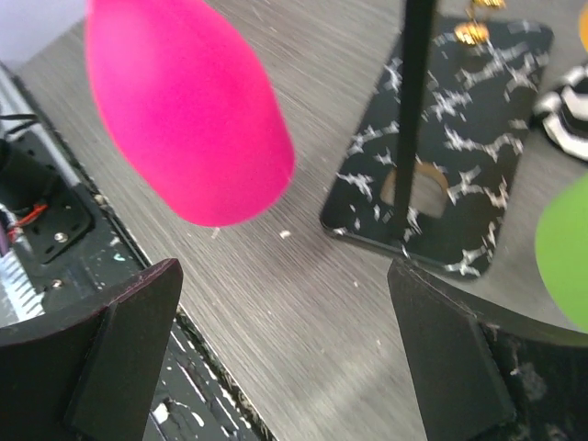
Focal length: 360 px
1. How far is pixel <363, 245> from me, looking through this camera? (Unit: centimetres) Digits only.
30.6
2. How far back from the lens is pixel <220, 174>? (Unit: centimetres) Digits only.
16.3
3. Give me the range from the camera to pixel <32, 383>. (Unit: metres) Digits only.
0.065
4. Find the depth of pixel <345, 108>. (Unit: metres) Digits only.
0.375
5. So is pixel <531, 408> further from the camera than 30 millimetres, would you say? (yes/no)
Yes
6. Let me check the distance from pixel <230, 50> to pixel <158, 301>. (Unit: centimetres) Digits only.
10.0
